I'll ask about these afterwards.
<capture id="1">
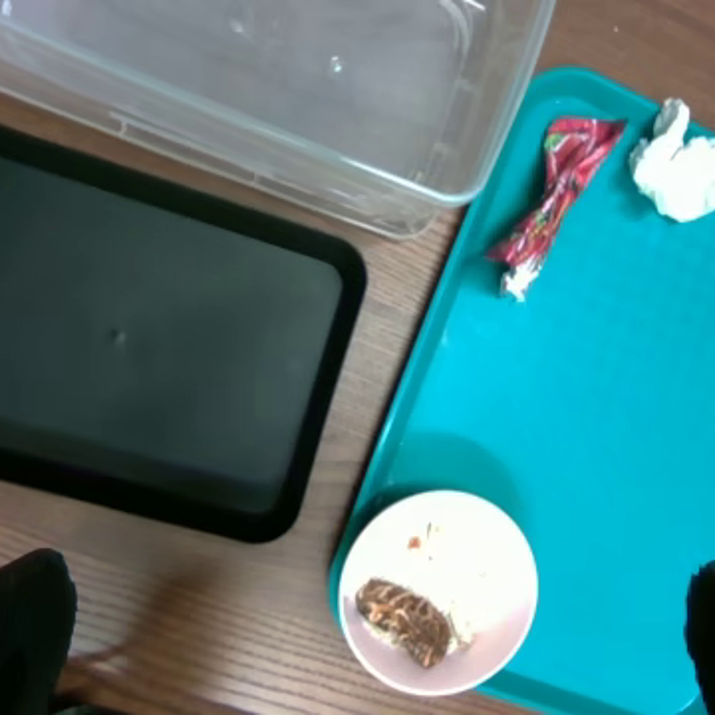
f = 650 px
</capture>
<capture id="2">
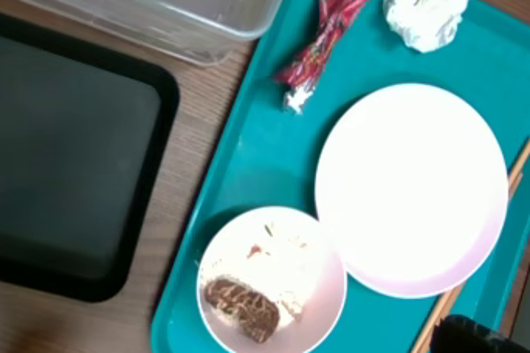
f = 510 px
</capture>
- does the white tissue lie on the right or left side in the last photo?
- right
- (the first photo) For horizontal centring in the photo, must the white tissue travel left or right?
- left
